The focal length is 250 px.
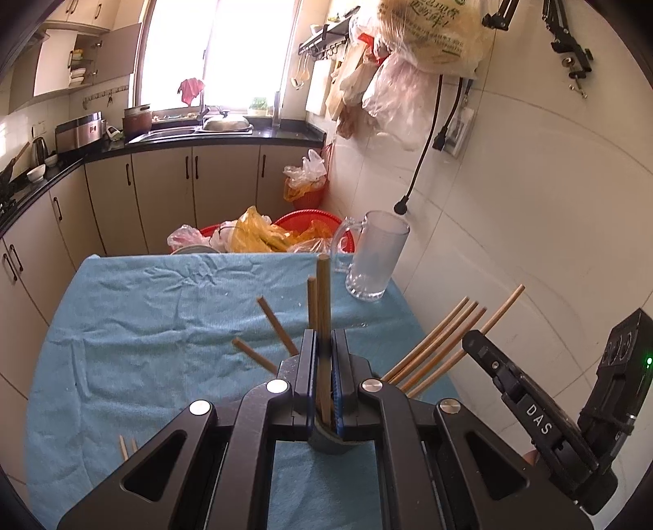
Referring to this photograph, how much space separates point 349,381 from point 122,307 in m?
0.43

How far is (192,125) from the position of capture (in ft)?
4.26

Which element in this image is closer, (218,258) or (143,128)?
(218,258)

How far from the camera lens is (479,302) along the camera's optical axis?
0.43m

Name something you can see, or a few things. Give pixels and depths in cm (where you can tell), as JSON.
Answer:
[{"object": "wrinkled blue cloth", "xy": [163, 326], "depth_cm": 32.7}, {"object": "clear glass mug", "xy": [376, 257]}]

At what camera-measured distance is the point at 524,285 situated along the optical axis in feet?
1.07

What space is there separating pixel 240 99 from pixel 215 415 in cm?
192.2

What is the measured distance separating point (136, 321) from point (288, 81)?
5.600 feet

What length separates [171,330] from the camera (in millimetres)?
327

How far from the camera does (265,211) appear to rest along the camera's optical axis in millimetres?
1419

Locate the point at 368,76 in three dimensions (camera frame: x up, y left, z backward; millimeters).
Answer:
(642, -144, -629)

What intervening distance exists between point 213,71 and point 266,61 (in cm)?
38.6

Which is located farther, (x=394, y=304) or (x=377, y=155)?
(x=377, y=155)

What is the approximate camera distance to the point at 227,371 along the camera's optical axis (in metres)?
0.30

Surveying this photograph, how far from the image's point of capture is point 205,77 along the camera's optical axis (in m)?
1.22

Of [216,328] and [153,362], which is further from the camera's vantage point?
[216,328]

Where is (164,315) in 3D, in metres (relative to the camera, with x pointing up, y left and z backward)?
(-0.072, 0.260, -0.343)

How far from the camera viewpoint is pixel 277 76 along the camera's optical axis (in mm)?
1352
